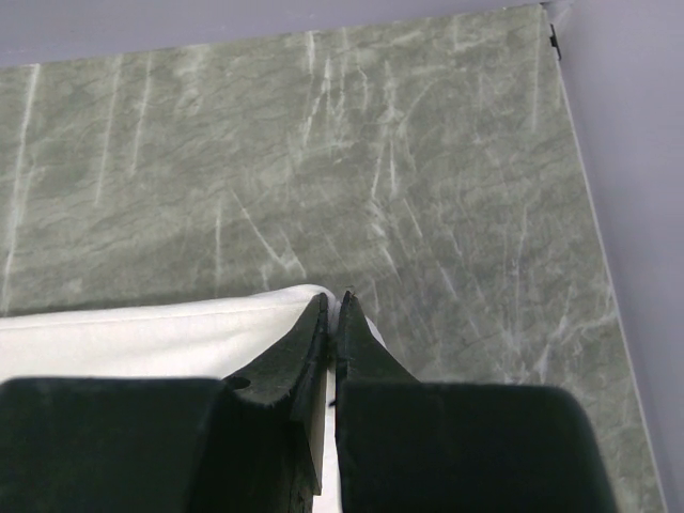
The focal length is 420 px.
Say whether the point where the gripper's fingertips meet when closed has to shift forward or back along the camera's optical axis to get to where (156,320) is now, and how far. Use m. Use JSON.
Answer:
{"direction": "forward", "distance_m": 0.071}

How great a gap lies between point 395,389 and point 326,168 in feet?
0.775

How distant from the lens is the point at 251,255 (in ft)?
0.818

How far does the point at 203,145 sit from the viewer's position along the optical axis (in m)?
0.251

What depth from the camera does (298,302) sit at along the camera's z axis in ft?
0.733

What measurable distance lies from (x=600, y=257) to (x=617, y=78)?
123 millimetres

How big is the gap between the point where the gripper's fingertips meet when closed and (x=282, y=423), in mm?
104

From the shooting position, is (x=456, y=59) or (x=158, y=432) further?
(x=456, y=59)

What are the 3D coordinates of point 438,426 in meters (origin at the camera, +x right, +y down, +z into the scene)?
(0.007, 0.013, 0.032)

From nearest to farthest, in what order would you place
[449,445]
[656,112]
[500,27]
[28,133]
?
1. [449,445]
2. [28,133]
3. [656,112]
4. [500,27]

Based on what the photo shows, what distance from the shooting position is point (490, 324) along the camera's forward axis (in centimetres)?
26.6

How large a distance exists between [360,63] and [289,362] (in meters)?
0.234

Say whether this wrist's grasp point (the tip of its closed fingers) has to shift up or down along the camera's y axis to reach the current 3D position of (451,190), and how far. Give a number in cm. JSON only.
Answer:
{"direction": "up", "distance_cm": 5.9}

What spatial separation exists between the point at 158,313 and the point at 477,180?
20.7 cm

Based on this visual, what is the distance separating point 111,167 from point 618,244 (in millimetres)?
332

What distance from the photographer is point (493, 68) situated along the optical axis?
282 millimetres

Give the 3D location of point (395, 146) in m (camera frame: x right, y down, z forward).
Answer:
(0.029, -0.068, 0.268)

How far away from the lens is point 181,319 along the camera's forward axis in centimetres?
21.9

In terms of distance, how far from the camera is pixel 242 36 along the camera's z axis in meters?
0.261

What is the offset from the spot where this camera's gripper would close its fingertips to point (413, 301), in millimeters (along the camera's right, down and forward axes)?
(44, 11, 111)

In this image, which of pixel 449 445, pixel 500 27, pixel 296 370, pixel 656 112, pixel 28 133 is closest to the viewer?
pixel 449 445

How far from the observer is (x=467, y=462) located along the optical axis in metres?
0.030

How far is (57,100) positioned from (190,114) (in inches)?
2.97

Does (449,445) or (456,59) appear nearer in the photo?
(449,445)

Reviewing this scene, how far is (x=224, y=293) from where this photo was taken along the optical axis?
0.805 feet

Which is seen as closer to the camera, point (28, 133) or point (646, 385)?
point (28, 133)

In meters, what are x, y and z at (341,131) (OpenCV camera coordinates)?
(-0.006, -0.077, 0.264)
